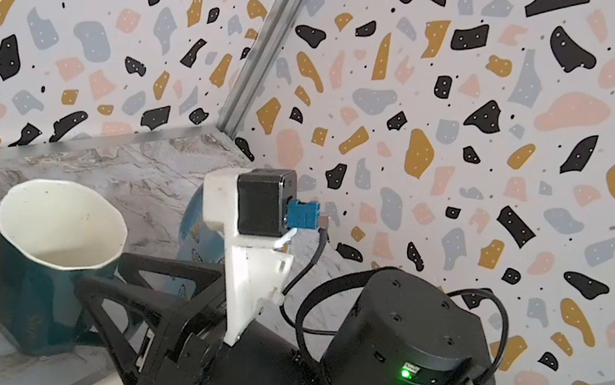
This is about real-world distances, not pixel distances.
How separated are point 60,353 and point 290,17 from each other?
596 millimetres

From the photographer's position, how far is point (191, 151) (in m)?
0.699

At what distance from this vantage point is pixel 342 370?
0.780ft

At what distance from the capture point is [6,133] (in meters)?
0.511

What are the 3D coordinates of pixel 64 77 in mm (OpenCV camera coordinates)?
(-274, -118, 537)

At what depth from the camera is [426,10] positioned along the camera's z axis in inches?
28.86

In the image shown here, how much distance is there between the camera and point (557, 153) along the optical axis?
27.04 inches

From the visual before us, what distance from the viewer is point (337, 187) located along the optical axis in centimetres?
80.6

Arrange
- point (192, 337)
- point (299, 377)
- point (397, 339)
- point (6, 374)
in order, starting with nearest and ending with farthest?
point (397, 339) < point (192, 337) < point (299, 377) < point (6, 374)

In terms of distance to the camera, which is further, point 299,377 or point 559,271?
point 559,271

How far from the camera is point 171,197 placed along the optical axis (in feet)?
1.953

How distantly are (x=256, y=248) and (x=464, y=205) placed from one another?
0.535m

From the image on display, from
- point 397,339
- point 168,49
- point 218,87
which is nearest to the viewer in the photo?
point 397,339

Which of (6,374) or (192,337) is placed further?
(6,374)

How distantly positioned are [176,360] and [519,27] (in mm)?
612

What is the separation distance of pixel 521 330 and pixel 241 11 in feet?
1.902

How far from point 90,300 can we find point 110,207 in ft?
0.264

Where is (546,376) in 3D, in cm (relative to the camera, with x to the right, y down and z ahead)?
(33.6, 25.0, 71.4)

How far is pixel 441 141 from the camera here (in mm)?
738

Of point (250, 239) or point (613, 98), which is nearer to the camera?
point (250, 239)

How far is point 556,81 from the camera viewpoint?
0.682m

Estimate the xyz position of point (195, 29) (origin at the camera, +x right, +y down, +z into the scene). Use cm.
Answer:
(-15.4, -19.6, 67.2)

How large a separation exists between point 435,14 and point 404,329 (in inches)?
23.11
